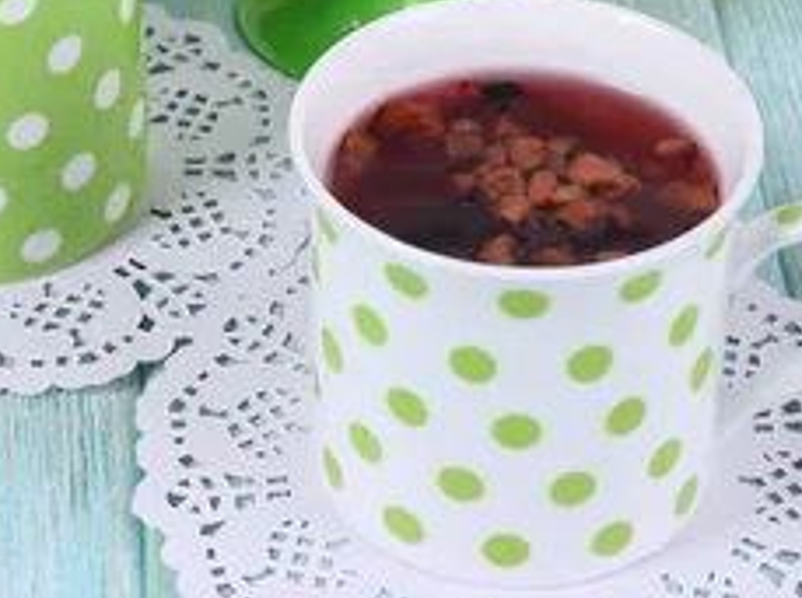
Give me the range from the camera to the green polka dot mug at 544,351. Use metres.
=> 0.673 m
